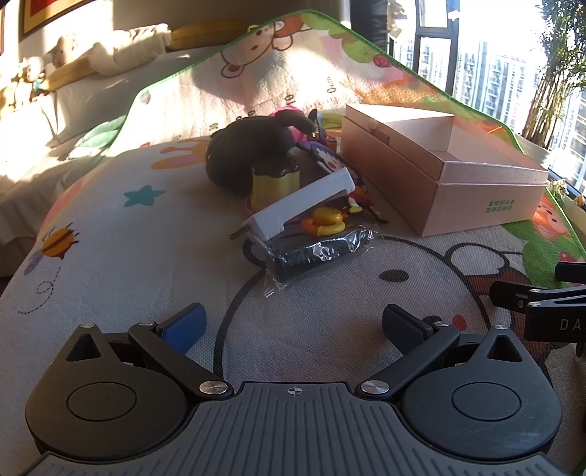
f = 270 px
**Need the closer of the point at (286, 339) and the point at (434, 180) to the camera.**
The point at (286, 339)

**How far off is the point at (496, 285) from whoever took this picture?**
15.3 centimetres

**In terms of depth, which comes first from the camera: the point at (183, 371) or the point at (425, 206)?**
The point at (183, 371)

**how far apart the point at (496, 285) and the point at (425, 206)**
8.6 centimetres

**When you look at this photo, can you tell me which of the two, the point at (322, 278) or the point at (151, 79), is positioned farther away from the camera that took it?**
The point at (151, 79)

